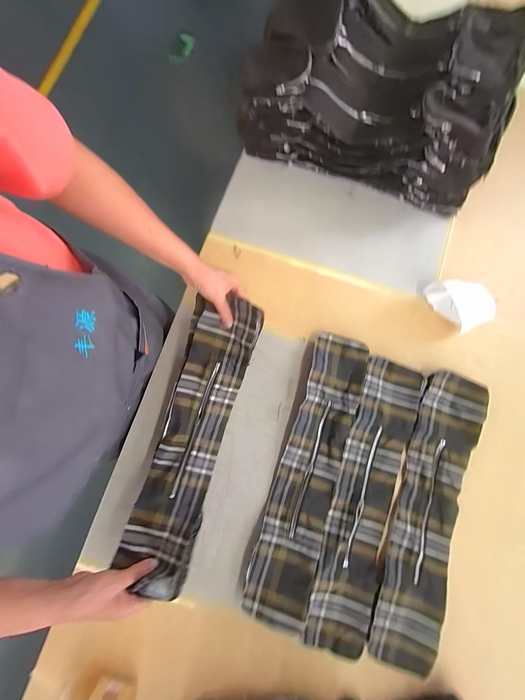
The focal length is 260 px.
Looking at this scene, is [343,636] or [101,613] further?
[343,636]

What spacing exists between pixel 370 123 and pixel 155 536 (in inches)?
35.64

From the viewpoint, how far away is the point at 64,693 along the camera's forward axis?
1.451ft

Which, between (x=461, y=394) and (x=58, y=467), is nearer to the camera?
(x=58, y=467)

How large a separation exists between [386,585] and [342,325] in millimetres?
489

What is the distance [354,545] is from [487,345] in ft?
1.680

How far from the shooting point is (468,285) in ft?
1.845

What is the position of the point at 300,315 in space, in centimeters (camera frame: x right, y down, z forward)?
(8.7, -7.8, 60.0)

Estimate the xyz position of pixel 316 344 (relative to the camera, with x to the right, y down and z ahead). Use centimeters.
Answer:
(11.4, -1.1, 55.1)

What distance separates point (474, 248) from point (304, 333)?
451 millimetres

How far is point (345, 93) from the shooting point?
0.542 metres

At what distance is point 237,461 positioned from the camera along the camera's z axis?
0.535m

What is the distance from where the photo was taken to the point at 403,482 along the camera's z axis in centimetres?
51.1

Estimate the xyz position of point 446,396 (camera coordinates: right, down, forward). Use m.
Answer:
(0.373, 0.094, 0.533)

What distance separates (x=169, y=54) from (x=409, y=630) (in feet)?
8.833

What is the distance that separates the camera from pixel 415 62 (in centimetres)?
55.6

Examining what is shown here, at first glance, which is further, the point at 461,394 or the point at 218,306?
the point at 461,394

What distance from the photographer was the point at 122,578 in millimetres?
403

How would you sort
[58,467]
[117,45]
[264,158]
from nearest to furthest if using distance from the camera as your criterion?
1. [58,467]
2. [264,158]
3. [117,45]

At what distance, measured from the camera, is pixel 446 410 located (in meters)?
0.529

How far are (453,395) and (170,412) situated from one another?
567mm

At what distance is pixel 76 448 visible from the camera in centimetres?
24.9

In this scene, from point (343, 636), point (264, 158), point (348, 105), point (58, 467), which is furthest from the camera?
point (264, 158)
